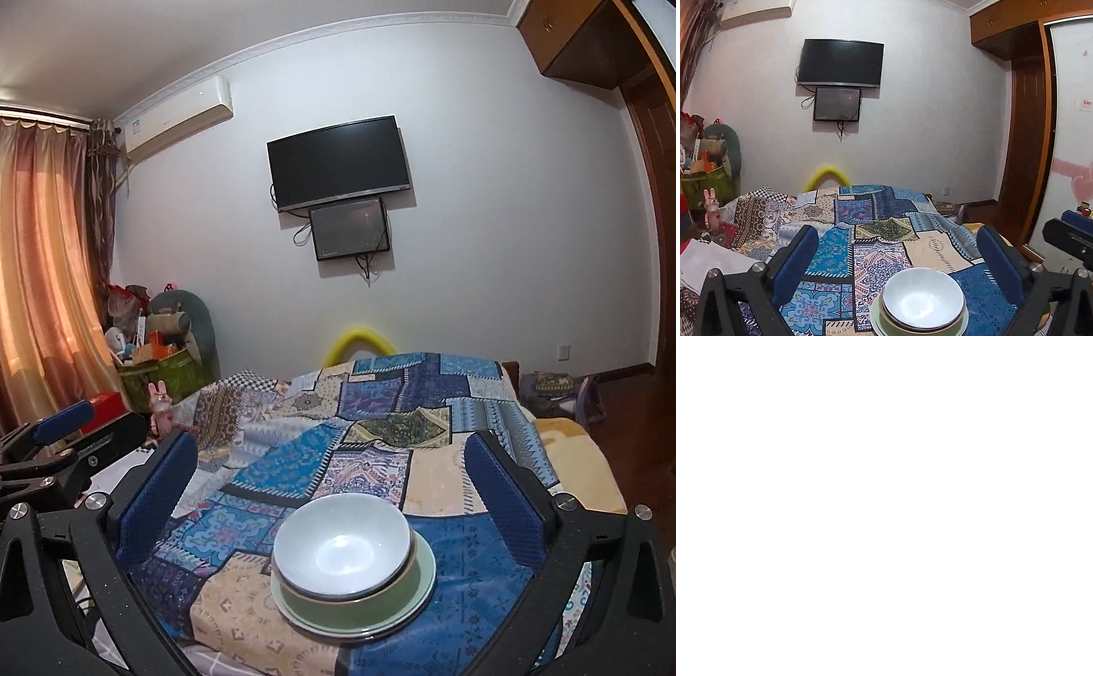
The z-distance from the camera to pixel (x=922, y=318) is 0.25 m.
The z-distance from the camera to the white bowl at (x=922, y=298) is 0.30 m.
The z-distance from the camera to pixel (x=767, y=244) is 0.67 m.
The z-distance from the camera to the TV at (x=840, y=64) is 1.39 m.
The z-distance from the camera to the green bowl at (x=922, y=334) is 0.20 m.
